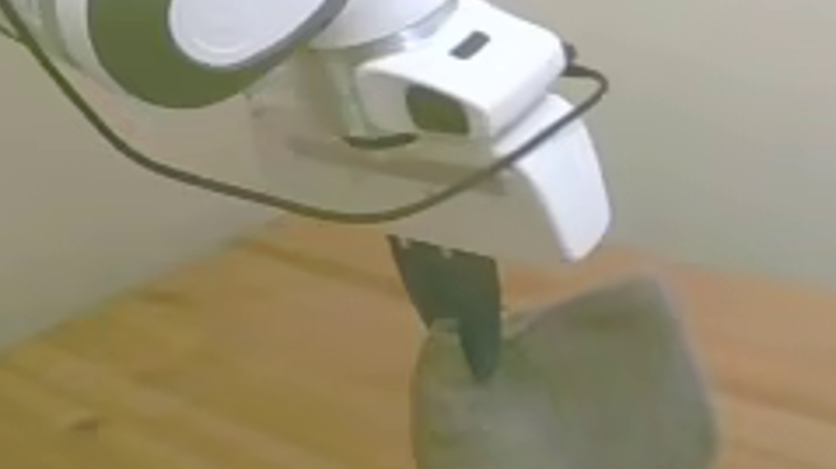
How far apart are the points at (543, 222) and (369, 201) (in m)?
0.112
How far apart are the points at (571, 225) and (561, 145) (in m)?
0.038
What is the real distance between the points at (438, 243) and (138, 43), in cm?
22.2
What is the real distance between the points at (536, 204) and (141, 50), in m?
0.192
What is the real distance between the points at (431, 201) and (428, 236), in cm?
3.5
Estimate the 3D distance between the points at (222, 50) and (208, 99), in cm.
2.5
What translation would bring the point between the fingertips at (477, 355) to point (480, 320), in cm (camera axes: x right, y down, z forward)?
0.3, -2.4, -2.5
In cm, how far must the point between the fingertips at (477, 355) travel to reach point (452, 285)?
6.1
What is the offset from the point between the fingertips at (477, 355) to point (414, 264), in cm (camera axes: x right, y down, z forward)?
-3.1, -5.5, -3.0
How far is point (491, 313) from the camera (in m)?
0.731
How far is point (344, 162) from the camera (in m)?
0.694
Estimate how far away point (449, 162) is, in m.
0.653
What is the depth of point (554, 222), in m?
0.626
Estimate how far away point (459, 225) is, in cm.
66.8
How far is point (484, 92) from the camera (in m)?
0.600
